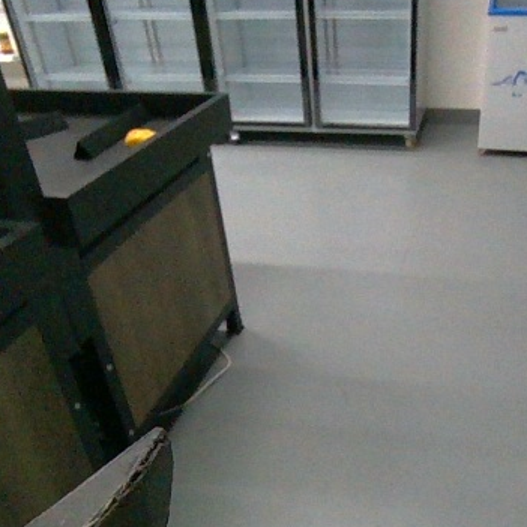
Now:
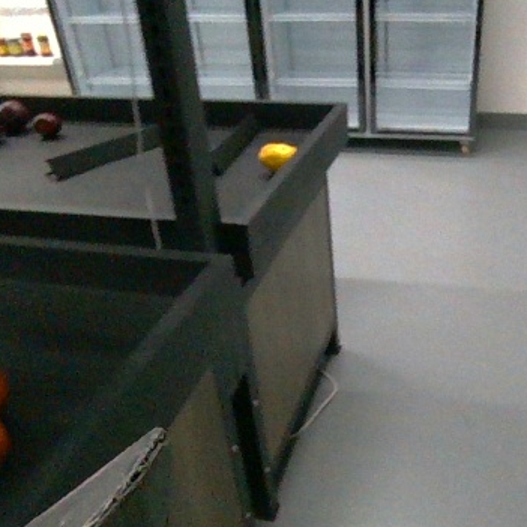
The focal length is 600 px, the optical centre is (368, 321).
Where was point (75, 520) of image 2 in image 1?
on the gripper
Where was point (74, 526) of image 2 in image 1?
on the gripper
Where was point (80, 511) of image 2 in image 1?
on the gripper
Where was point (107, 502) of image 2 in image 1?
on the gripper
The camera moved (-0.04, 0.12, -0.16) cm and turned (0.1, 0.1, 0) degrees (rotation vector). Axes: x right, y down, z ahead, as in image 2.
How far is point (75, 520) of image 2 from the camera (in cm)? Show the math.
In image 1: it moves with the camera, so can't triangulate
Depth by eye ≈ 7.6 cm
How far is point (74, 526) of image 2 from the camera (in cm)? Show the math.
In image 1: it moves with the camera, so can't triangulate
Depth by eye ≈ 7.4 cm
